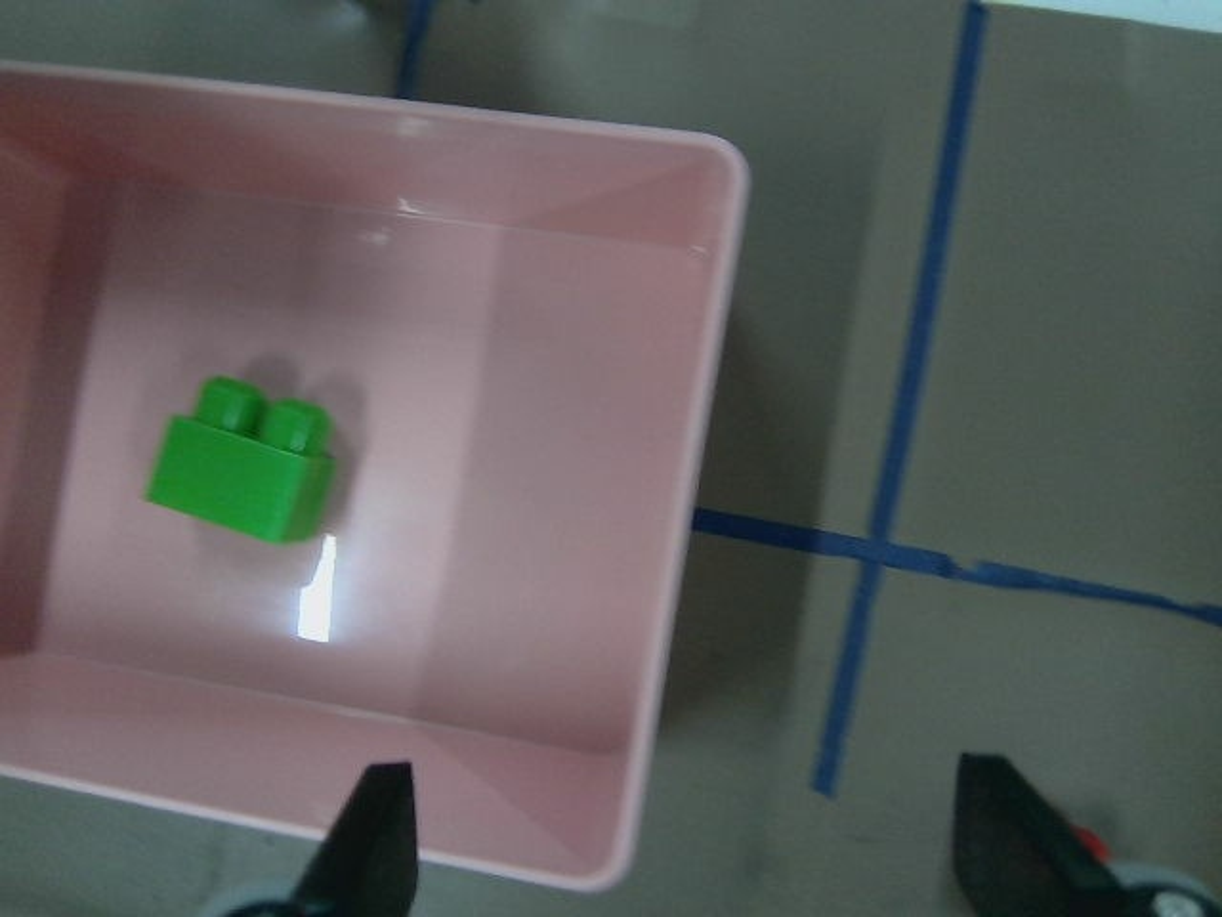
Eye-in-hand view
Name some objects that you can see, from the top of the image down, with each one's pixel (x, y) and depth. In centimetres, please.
pink plastic bin: [510, 329]; 38.7 cm
green toy block: [241, 463]; 35.9 cm

